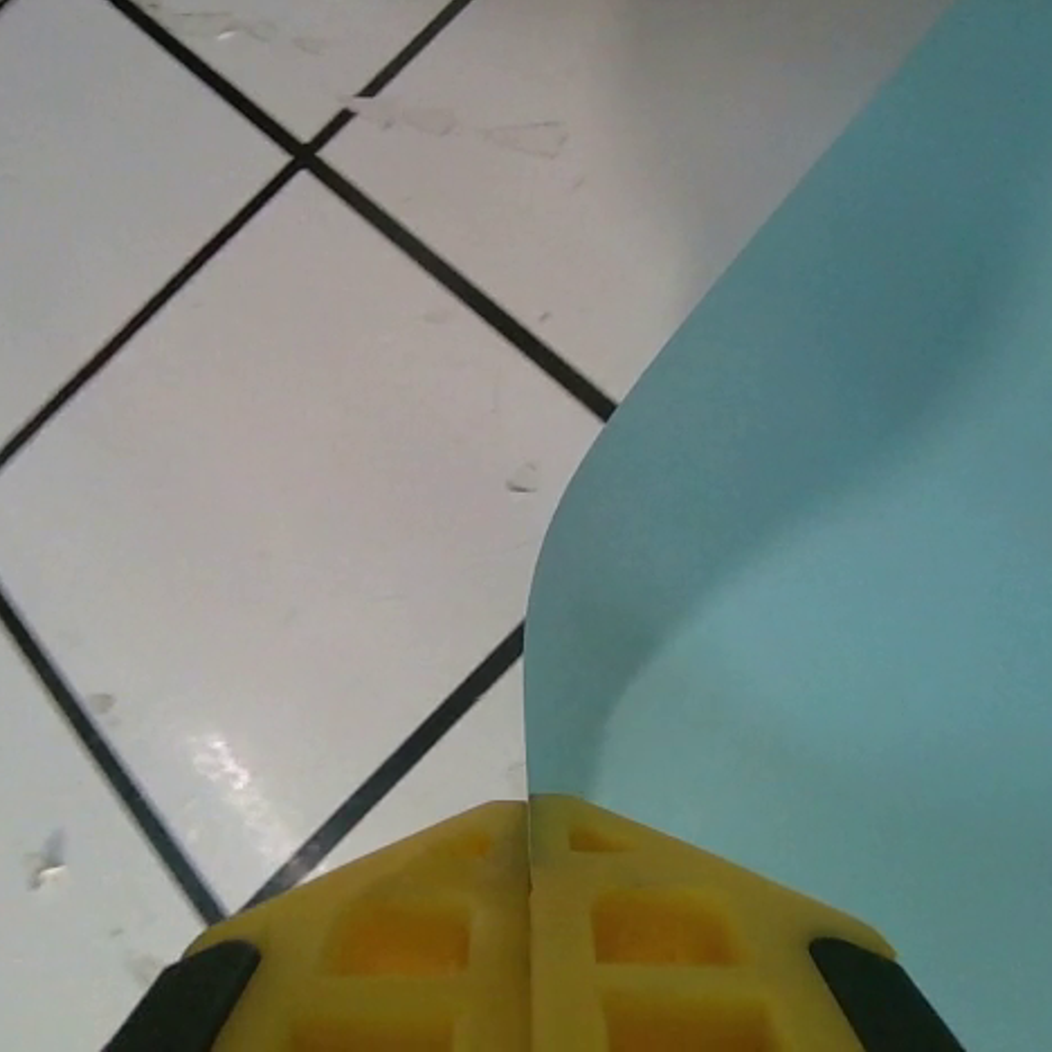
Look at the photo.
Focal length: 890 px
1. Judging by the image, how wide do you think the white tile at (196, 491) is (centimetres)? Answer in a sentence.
The white tile at (196, 491) has a width of 9.0 centimetres.
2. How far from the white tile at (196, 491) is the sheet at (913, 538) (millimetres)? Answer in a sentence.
The sheet at (913, 538) and the white tile at (196, 491) sit about 118 millimetres from each other.
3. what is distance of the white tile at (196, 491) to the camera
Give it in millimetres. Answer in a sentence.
Looking through the camera, the white tile at (196, 491) is about 159 millimetres away.
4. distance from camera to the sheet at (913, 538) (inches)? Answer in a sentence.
Seen from the camera, the sheet at (913, 538) lies at a depth of 4.9 inches.
